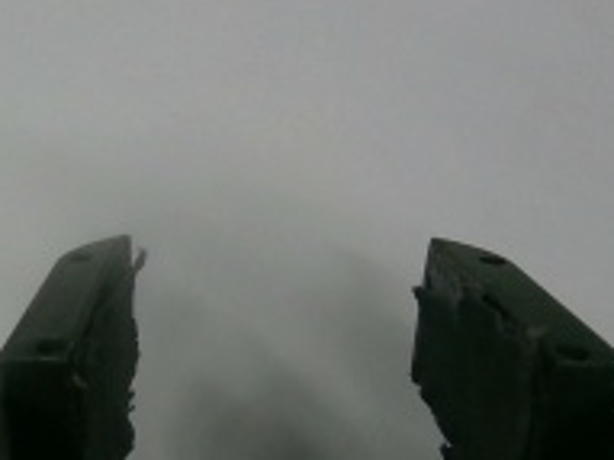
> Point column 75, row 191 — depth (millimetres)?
147 mm
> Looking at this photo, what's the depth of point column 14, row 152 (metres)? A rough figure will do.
0.15 m
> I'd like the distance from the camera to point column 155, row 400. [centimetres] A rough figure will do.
12 cm
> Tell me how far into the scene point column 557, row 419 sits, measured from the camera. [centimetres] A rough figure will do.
7 cm
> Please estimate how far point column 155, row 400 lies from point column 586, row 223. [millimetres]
100 mm
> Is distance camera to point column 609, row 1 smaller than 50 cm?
Yep
